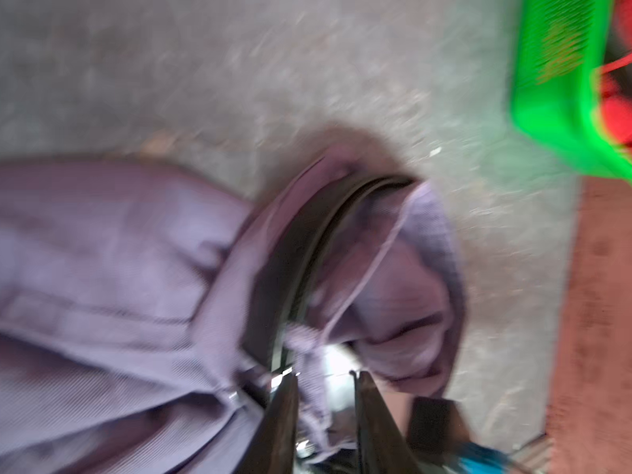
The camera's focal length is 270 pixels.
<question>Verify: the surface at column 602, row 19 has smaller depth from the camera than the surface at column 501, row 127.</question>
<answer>Yes.</answer>
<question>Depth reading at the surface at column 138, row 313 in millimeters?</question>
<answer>146 millimeters.</answer>
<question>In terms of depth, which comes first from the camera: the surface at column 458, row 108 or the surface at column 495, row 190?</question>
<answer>The surface at column 458, row 108.</answer>
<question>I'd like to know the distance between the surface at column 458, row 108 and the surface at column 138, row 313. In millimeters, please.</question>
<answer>364 millimeters.</answer>
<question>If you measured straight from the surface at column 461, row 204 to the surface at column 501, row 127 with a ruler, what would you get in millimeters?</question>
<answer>129 millimeters.</answer>
